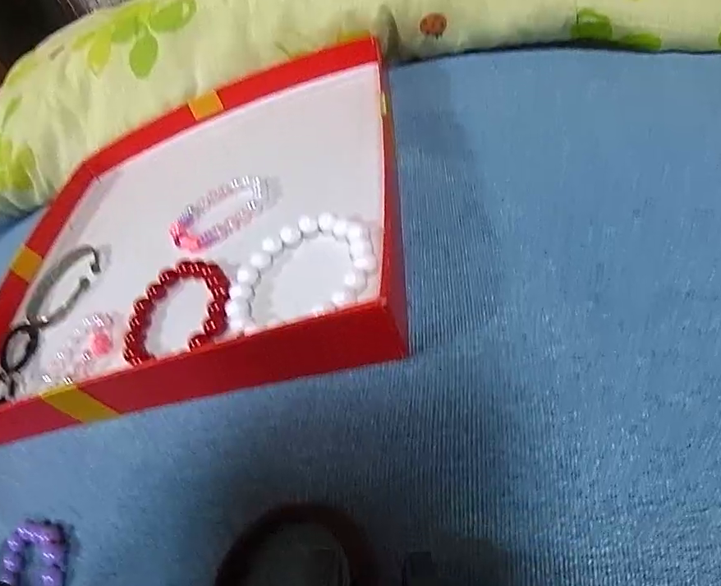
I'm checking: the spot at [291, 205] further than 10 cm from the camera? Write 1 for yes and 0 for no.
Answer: 1
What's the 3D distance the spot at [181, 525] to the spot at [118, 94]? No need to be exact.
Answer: 36 cm
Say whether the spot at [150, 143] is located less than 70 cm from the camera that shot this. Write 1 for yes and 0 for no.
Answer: 1
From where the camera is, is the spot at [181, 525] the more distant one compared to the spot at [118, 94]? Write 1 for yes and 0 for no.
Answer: 0
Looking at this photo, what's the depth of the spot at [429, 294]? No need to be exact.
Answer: 19 cm
